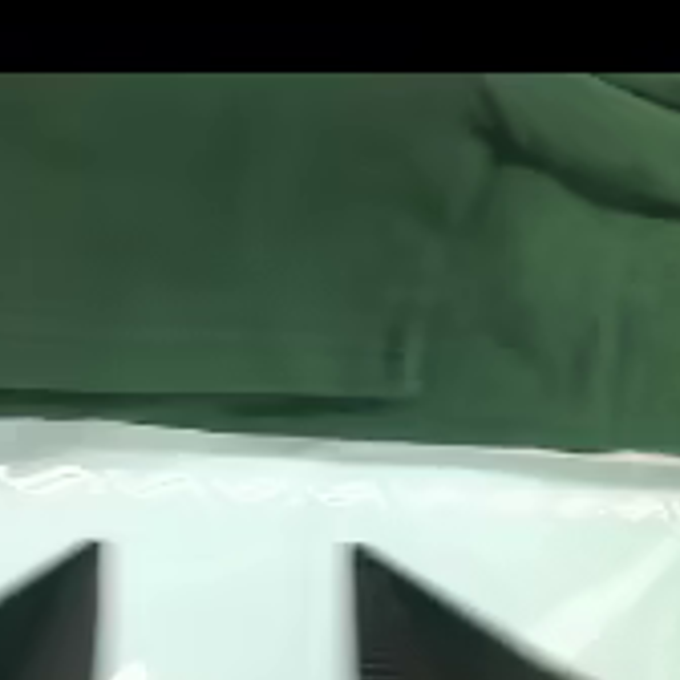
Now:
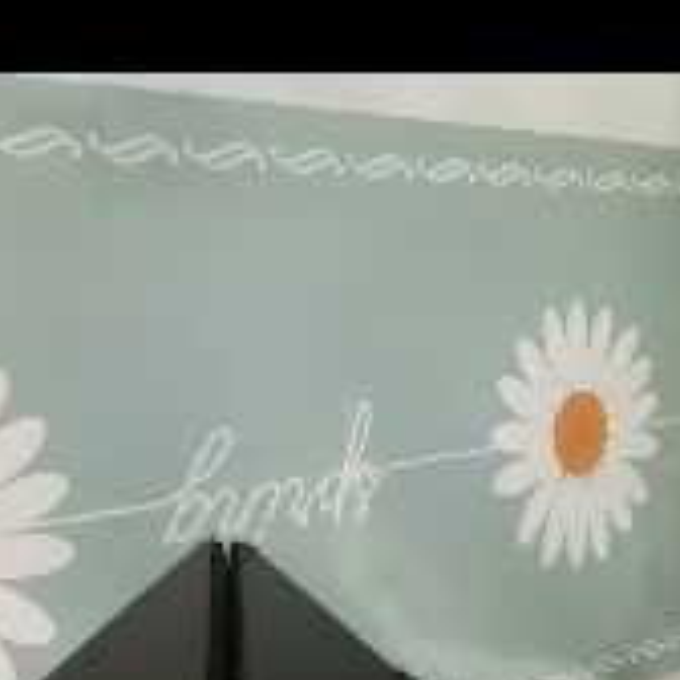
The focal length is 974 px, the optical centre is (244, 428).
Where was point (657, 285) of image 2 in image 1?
out of view
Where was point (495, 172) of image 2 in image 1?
out of view
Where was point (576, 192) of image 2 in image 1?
out of view
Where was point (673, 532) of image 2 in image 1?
out of view
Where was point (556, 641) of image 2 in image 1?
out of view
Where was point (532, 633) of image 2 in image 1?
out of view
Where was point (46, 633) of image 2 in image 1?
out of view
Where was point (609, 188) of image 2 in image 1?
out of view
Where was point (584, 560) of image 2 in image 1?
out of view
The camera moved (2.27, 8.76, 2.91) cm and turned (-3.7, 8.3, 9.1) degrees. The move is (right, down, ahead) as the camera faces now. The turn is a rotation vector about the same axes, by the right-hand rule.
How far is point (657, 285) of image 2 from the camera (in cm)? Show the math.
Match in image 1: out of view, so can't triangulate
Depth: about 46.9 cm
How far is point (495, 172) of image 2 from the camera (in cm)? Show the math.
Match in image 1: out of view, so can't triangulate
Depth: about 40.2 cm
